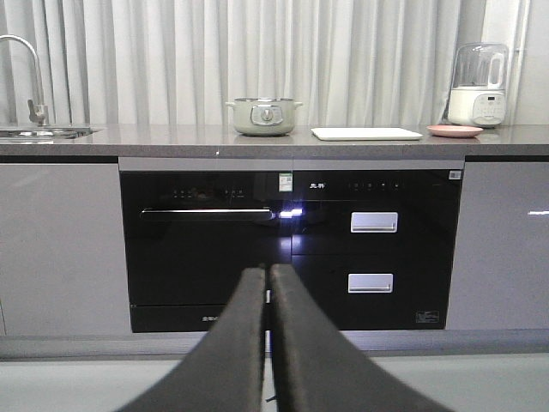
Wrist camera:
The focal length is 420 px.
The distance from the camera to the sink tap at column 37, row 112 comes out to 179 cm.
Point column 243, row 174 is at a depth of 144 cm.
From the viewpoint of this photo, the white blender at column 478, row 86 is 186 cm away.
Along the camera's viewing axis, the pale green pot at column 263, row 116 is 154 cm out.
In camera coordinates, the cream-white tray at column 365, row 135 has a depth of 161 cm.
